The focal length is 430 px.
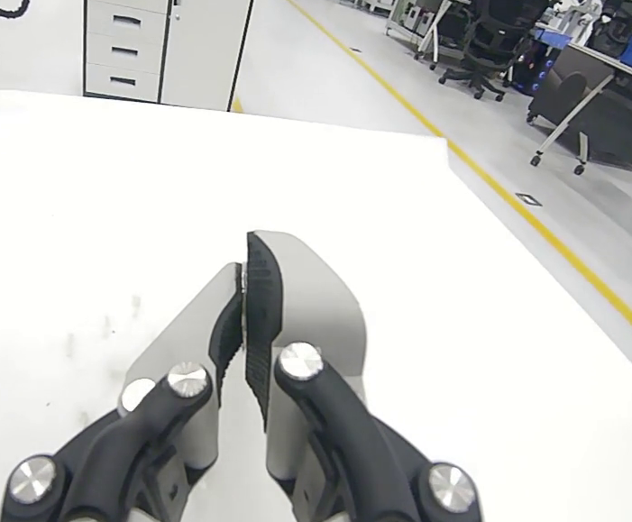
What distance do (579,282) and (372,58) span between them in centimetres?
289.1

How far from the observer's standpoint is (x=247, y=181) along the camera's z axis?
1.459 ft

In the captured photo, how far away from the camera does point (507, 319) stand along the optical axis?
1.282 ft

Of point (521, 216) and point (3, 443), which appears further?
point (521, 216)

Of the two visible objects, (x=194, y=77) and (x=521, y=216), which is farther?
(x=521, y=216)

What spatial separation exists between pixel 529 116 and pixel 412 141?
4.037 m

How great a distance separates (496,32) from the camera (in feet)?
13.304

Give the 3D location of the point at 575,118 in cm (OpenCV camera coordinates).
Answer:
(171.7, -96.0, 317.0)

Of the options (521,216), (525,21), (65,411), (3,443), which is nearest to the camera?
(3,443)

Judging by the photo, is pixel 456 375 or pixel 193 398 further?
pixel 456 375

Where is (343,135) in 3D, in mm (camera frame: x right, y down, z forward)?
(40, -174, 603)

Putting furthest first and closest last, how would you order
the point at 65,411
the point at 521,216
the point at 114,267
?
1. the point at 521,216
2. the point at 114,267
3. the point at 65,411

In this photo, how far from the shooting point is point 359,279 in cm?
37.4

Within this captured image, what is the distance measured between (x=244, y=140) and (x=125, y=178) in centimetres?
17.4

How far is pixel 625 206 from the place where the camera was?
3011 mm

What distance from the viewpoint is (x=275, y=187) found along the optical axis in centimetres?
45.1

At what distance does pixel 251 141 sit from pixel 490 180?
8.113 feet

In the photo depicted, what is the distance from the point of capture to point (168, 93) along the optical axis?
2.055 metres

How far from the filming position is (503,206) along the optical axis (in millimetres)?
2488

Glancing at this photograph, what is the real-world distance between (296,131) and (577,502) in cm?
47.2

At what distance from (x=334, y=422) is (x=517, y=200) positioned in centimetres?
276.1

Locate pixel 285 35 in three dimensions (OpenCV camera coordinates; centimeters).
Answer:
(-25.1, -210.6, 394.8)

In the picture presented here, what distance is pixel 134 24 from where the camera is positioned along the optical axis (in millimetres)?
1823
